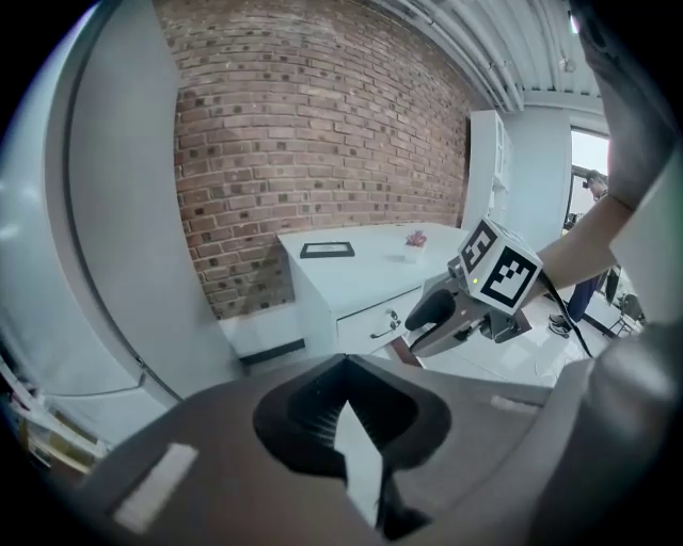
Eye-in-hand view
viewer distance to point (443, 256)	48 cm
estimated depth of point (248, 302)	76 cm
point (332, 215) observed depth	80 cm
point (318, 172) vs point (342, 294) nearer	point (342, 294)
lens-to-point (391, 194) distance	92 cm
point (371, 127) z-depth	68 cm
